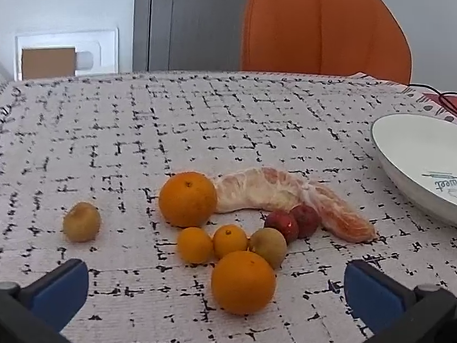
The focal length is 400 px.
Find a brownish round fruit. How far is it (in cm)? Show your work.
Position in the image: (268, 246)
Opposite edges: (254, 233), (285, 257)
Size in pixels = sqrt((285 - 254)^2 + (257 - 233)^2) = 39 px
Real size: about 2.6 cm
Depth = focal length * real size / size in pixels = 400 * 2.6 / 39 = 26.7 cm
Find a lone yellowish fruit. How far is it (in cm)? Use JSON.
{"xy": [80, 222], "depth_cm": 25.8}
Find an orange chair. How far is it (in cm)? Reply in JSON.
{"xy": [324, 28], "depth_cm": 91.0}
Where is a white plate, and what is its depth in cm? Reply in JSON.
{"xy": [416, 152], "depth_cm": 41.4}
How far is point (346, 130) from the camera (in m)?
0.465
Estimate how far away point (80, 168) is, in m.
0.338
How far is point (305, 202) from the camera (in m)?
0.308
